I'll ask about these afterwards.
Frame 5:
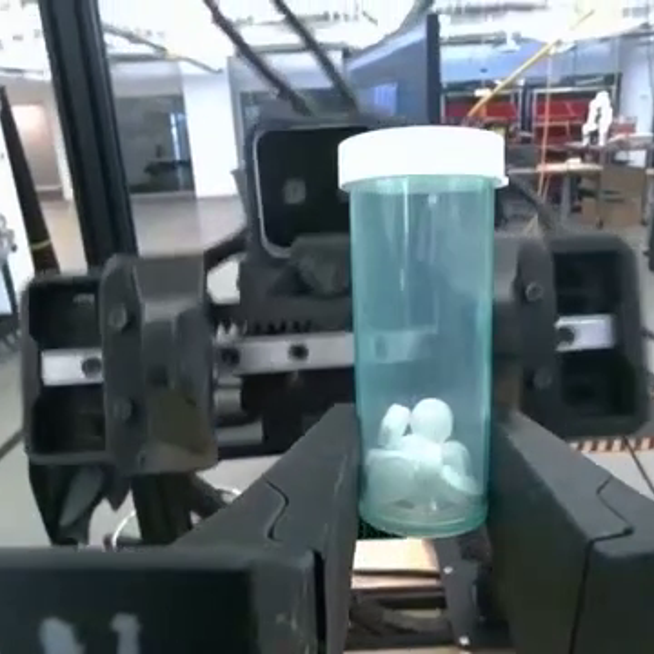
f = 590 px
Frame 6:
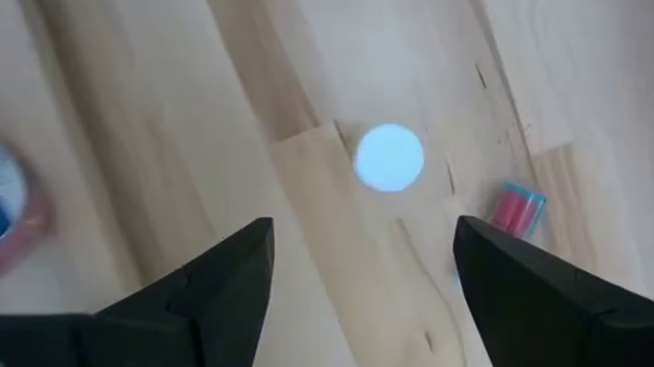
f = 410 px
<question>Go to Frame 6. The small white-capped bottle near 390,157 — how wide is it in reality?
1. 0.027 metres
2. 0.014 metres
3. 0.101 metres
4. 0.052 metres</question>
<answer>1. 0.027 metres</answer>
